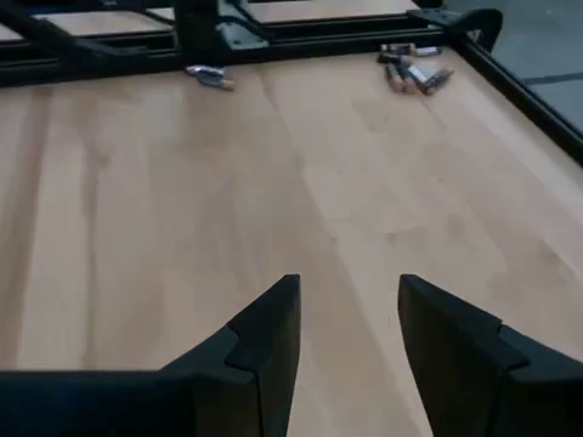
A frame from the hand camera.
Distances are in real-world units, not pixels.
The point at x=415, y=316 and the point at x=265, y=86 sit about 441 millimeters from each other.
The point at x=301, y=355 and the point at x=242, y=335 sit about 213 millimeters from each other.
The point at x=454, y=418 and the point at x=289, y=131 sit about 383 millimeters from each other.
Checking the point at x=415, y=316 against the point at x=265, y=86, the farther from the camera turns out to be the point at x=265, y=86.
Judging by eye, the point at x=301, y=355 is 269 millimeters from the camera.
The distance from the camera to the point at x=242, y=335 comes out to 70 millimeters.
Seen from the camera, the point at x=545, y=348 lies at a depth of 63 millimeters.
